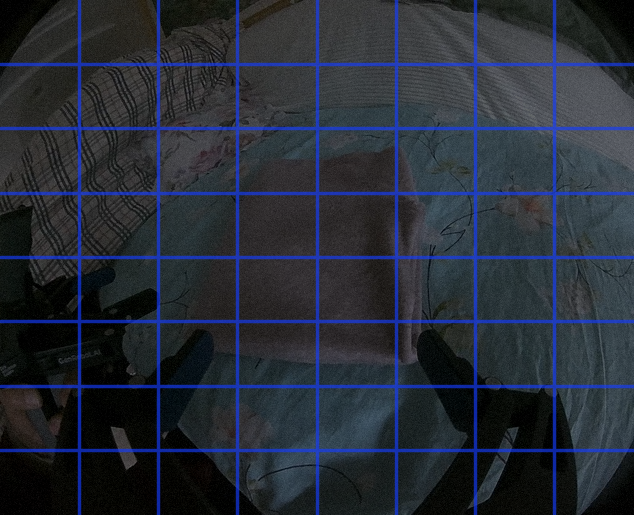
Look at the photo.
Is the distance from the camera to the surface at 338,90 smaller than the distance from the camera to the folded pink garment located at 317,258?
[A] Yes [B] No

[B]

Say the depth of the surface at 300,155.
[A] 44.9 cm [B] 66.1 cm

[A]

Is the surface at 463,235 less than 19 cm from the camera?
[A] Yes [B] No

[B]

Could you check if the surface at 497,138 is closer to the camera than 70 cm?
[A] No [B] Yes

[B]

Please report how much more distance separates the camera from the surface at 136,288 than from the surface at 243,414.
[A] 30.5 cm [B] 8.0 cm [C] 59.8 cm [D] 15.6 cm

[D]

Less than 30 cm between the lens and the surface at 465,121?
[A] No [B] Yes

[A]

